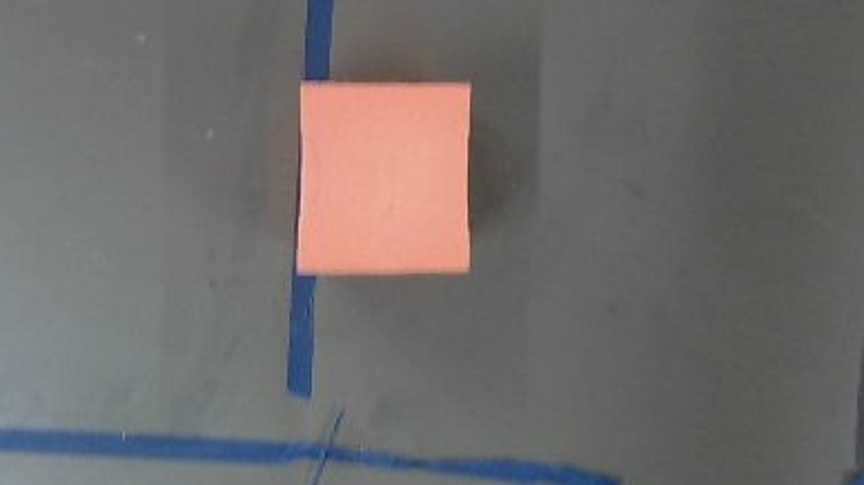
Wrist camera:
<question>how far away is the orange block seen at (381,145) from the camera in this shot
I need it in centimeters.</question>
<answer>Approximately 35.0 cm</answer>
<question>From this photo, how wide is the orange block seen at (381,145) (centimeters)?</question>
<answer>Approximately 5.6 cm</answer>
